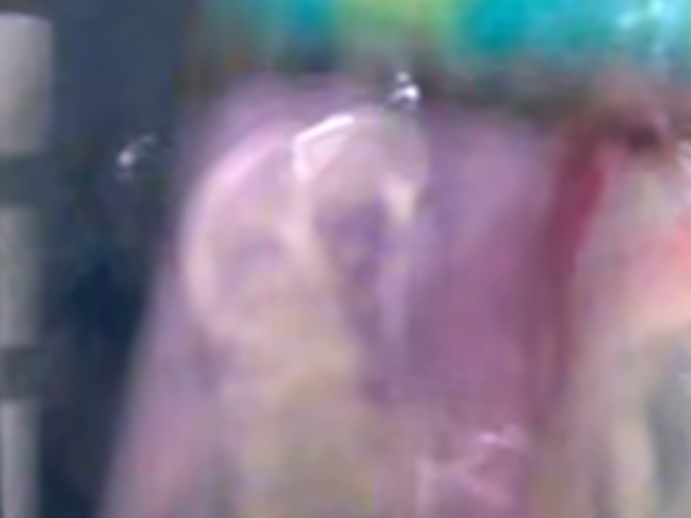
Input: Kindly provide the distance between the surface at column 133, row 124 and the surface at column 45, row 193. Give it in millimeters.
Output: 22
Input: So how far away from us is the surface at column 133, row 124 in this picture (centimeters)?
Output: 20.7
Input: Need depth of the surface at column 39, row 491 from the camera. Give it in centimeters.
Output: 19.9
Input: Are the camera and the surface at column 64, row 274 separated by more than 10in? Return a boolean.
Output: False
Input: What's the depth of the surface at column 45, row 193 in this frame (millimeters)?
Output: 200
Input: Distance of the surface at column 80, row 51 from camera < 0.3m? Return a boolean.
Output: True
